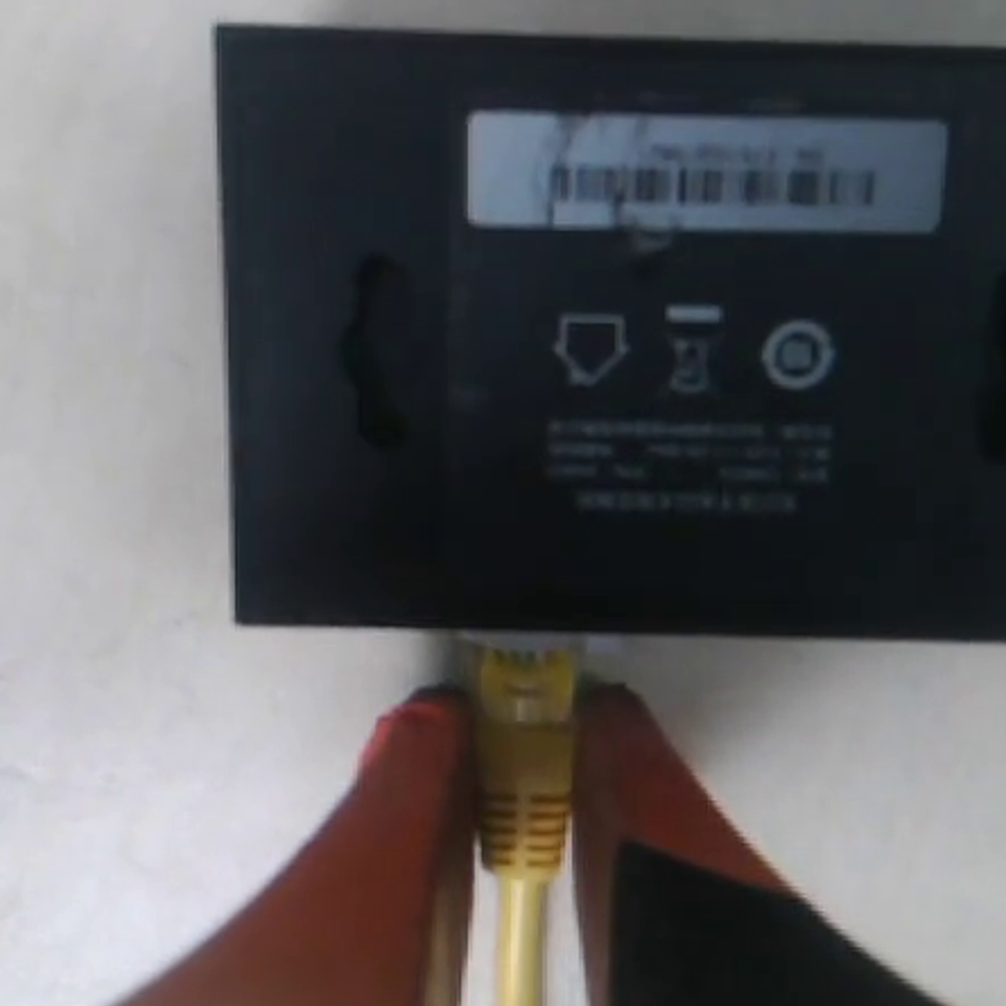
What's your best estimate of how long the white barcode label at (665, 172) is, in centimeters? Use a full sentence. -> The overall length of the white barcode label at (665, 172) works out to 3.8 cm.
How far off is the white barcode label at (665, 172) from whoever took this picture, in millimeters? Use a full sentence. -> From where the picture was taken, the white barcode label at (665, 172) is about 87 mm away.
